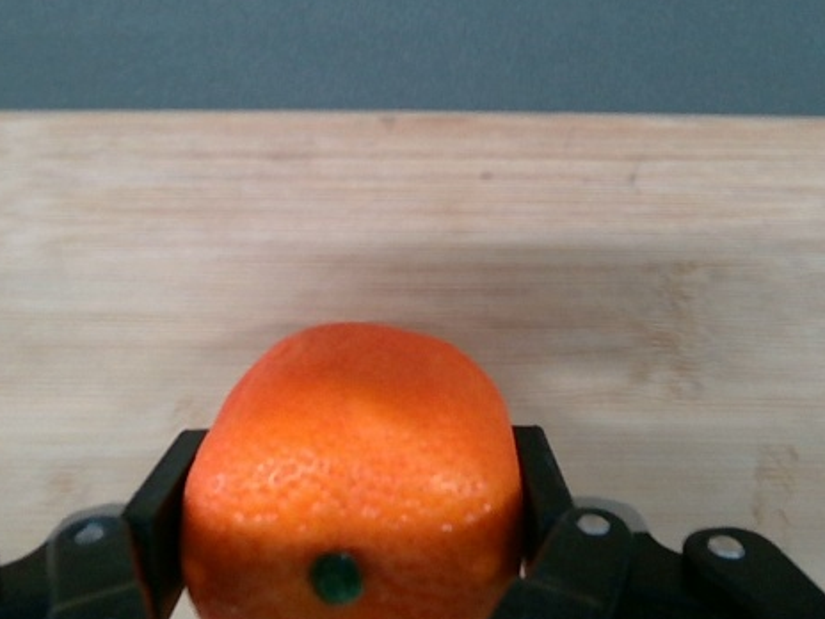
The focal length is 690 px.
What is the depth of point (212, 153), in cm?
16.7
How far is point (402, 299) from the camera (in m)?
0.173
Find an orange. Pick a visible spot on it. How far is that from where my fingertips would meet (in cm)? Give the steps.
Where the fingertips would meet: at (363, 487), depth ≈ 16.4 cm
Orange: at (352, 490), depth ≈ 11.4 cm
Forward = object depth − fingertip depth = 11.4 − 16.4 = -5.0 cm
Right of the fingertips ≈ 0.1 cm
Down from the fingertips ≈ -1.8 cm
Total distance = √(forward² + right² + down²) = √((-5.0)² + 0.1² + (-1.8)²) = 5.3 cm
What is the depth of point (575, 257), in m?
0.171
